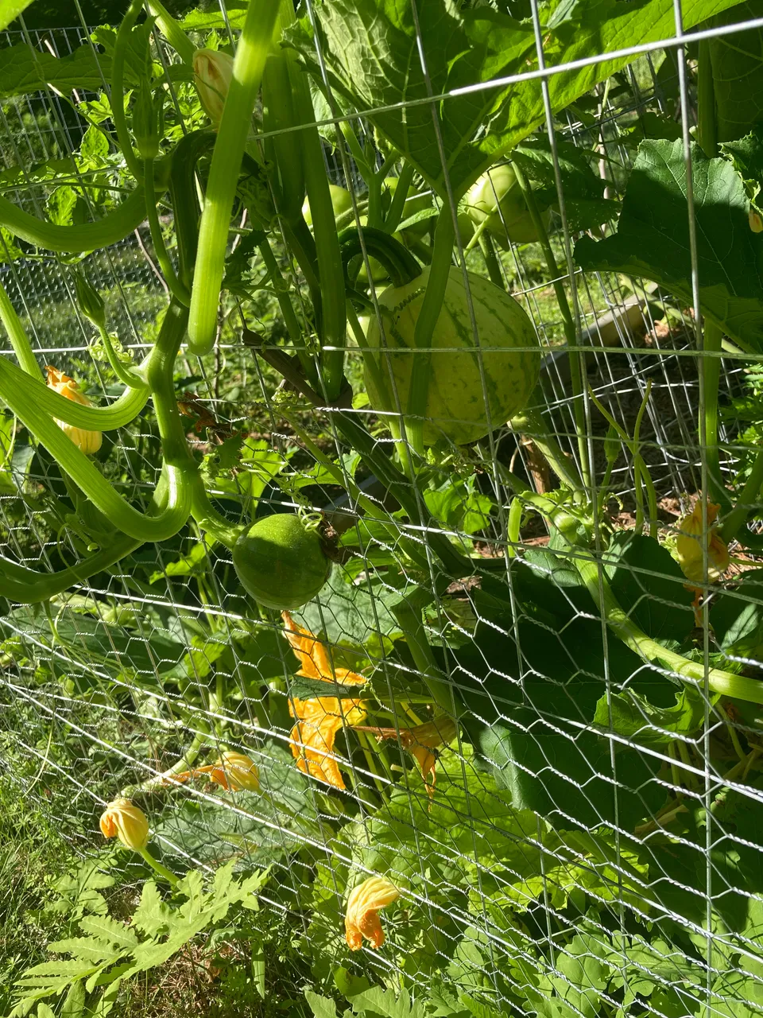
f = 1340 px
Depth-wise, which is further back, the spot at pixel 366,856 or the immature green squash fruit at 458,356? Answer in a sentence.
That's the spot at pixel 366,856.
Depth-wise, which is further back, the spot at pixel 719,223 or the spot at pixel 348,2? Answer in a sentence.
That's the spot at pixel 719,223.
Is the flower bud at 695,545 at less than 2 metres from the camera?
yes
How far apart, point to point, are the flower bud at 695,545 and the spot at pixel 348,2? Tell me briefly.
About 0.57 metres.
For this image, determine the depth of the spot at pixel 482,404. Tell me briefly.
Roughly 1.25 metres from the viewpoint.
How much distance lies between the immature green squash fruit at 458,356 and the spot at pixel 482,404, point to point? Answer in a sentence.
I'd say 0.06 metres.
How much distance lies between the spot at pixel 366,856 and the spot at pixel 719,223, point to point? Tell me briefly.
Somewhere around 0.88 metres.
